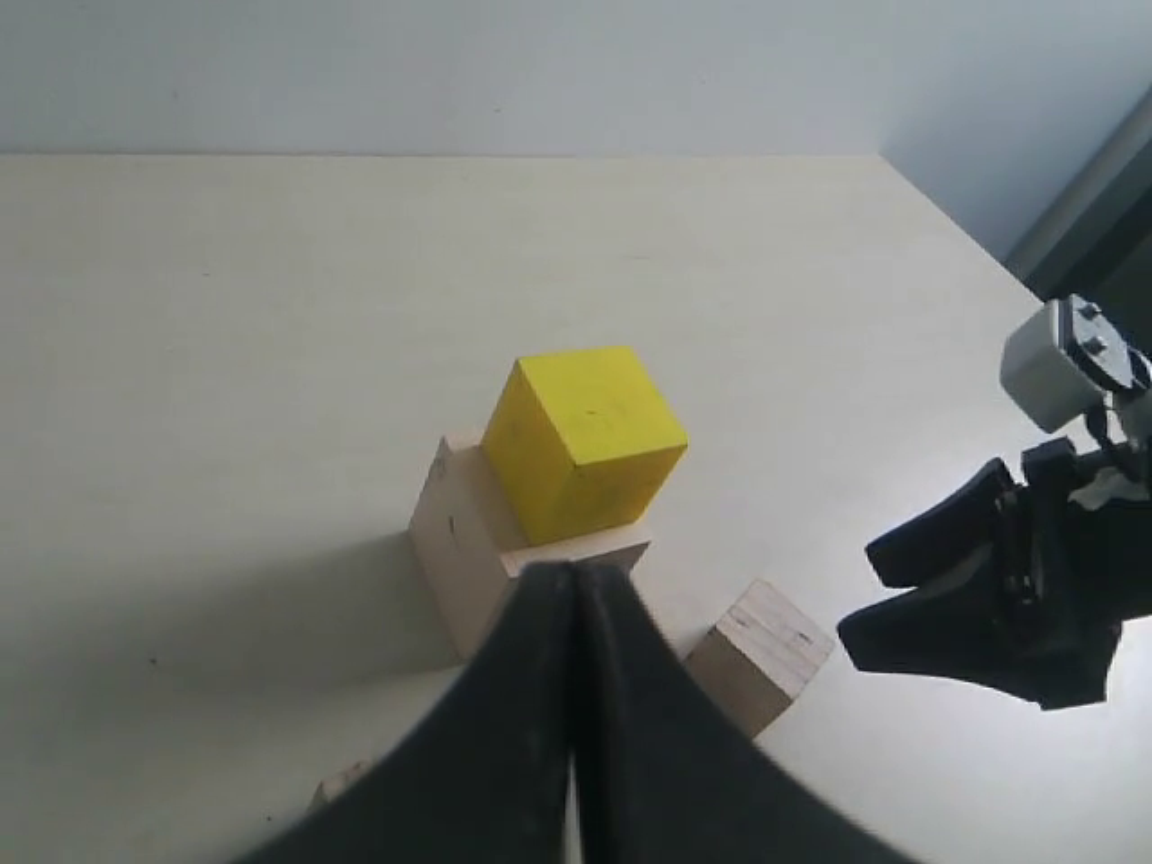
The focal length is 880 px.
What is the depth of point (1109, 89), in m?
1.211
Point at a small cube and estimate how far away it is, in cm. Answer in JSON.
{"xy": [474, 549], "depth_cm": 39.4}
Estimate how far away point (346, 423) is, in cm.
50.3
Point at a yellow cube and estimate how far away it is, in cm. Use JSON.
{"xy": [585, 440], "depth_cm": 35.4}
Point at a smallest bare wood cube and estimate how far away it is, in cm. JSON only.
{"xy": [762, 652], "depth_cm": 42.4}
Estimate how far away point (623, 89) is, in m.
0.778
